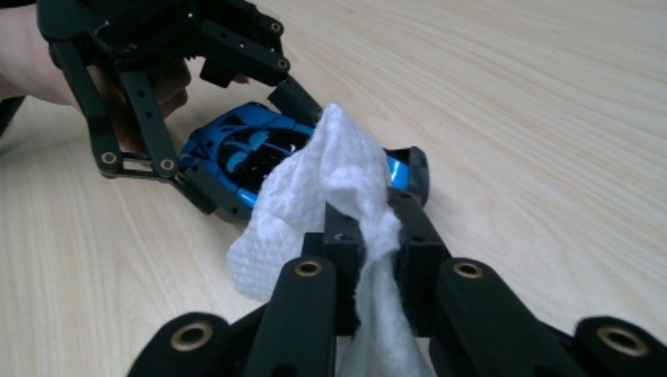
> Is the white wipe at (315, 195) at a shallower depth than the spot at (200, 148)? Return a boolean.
true
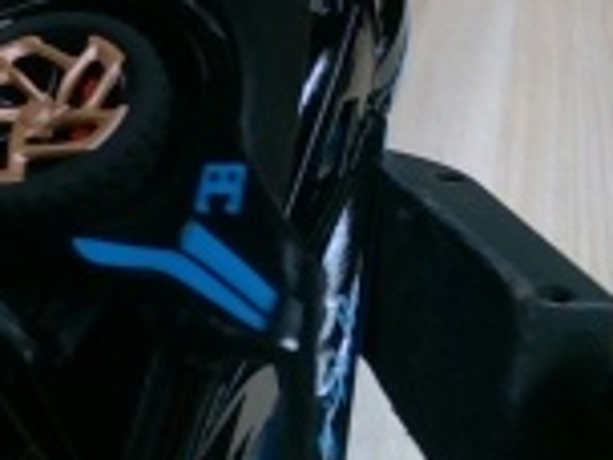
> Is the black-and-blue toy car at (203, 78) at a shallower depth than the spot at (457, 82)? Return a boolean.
true
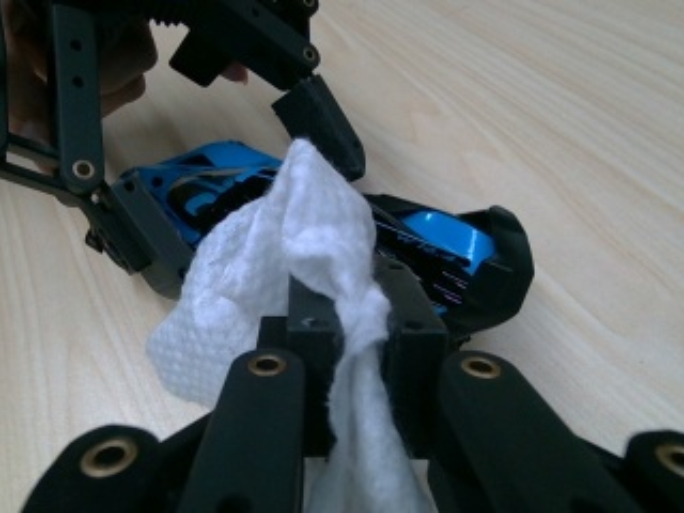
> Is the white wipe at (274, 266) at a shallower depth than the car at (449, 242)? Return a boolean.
true
